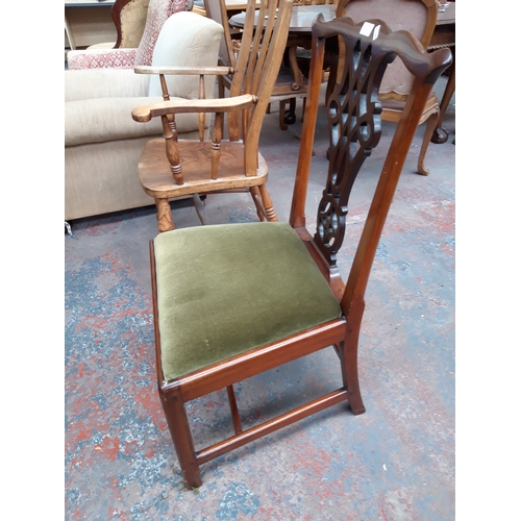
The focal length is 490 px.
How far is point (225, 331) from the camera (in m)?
0.978
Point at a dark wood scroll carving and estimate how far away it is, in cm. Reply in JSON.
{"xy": [350, 138], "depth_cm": 99.7}
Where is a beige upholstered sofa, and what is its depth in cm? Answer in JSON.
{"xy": [115, 124], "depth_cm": 179.6}
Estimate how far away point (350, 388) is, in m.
1.210
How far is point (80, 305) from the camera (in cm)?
165.2
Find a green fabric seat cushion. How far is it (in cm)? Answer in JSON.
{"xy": [233, 291], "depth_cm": 104.9}
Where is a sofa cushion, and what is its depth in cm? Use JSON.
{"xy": [114, 120], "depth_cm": 178.6}
